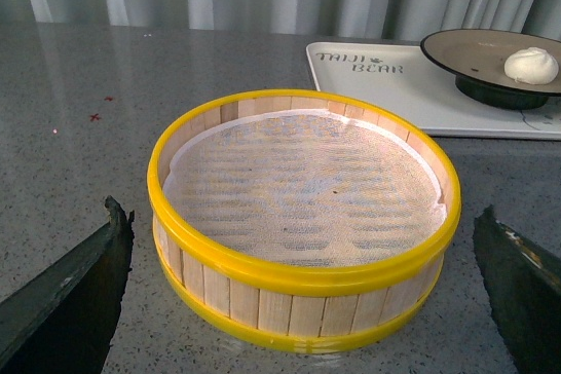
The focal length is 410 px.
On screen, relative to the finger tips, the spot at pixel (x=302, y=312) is lower.
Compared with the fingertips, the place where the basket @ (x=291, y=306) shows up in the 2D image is lower.
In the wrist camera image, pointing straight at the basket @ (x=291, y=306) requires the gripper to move down.
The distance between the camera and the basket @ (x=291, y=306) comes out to 21.6 cm.
